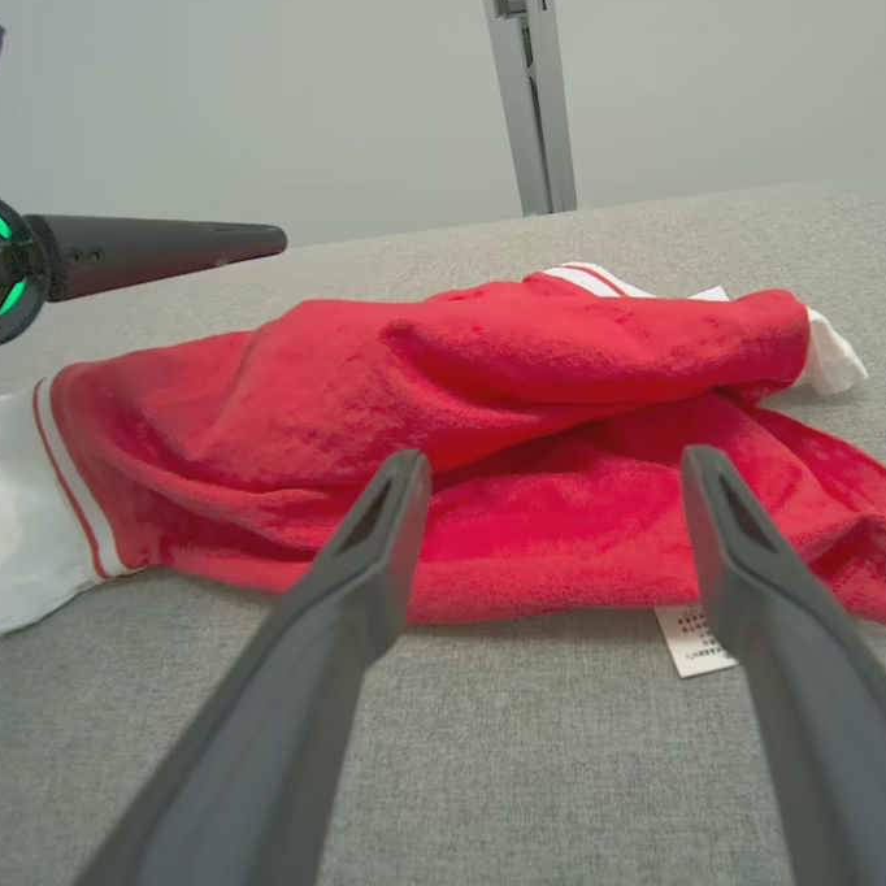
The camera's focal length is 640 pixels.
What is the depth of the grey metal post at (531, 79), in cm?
76.0
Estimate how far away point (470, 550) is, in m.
0.218
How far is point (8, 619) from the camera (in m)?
0.245
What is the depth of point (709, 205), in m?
0.450
